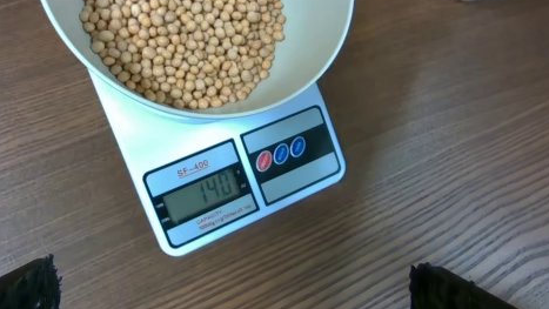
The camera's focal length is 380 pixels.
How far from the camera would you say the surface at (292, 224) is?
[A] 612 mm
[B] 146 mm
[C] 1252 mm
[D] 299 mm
[D] 299 mm
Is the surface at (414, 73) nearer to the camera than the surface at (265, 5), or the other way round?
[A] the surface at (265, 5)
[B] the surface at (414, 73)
[A] the surface at (265, 5)
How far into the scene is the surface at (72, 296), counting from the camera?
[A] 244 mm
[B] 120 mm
[A] 244 mm
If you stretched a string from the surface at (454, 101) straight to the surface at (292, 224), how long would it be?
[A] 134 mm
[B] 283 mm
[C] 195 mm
[C] 195 mm
